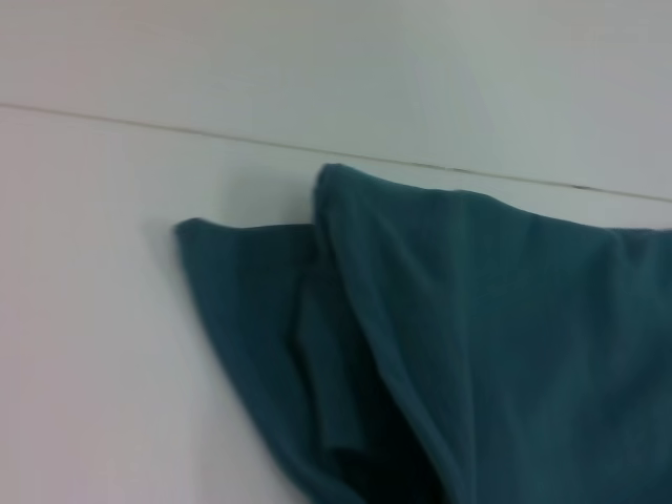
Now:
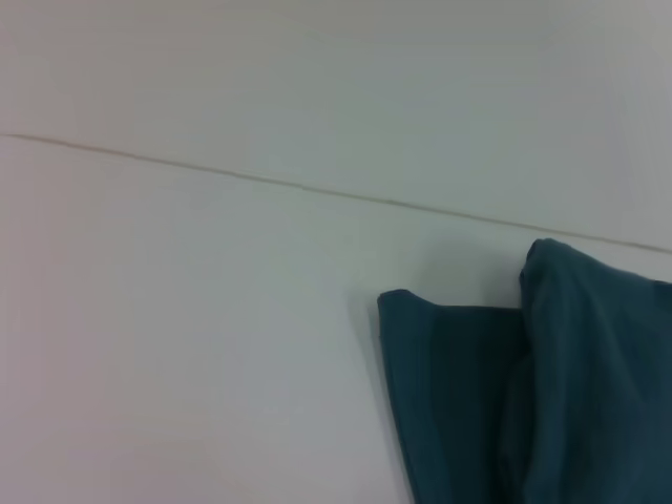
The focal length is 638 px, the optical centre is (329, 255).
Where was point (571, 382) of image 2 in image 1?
[359, 285]
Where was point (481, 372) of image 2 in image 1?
[279, 283]
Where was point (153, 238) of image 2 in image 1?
out of view
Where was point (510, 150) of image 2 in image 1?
[306, 85]
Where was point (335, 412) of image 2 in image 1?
[139, 331]
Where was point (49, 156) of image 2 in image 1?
out of view
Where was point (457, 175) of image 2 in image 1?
[255, 110]
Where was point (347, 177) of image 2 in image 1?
[143, 114]
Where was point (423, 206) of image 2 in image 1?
[223, 139]
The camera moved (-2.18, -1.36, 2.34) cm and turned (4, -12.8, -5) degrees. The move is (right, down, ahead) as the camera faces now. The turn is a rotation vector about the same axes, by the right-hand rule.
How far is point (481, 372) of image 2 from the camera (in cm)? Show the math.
Same point in image 1: (279, 283)
Lens distortion: small
Without the rotation = (279, 283) rotated by (-4, 12.8, 5) degrees = (418, 330)
Disparity in x = 418 − 481 = -63 px
Pixels from centre = 418 − 329 = 89 px
Depth = (focal length × move right − pixels from centre × move ahead) / disparity = (638 × (-2.18) − 89 × 2.34) / (-63) = (-1390.84 − 208.26) / (-63) = -1599.1 / (-63) = 25.4 cm
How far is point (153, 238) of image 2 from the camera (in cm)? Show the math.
Same point in image 1: out of view, so can't triangulate
Depth ≈ 25.7 cm
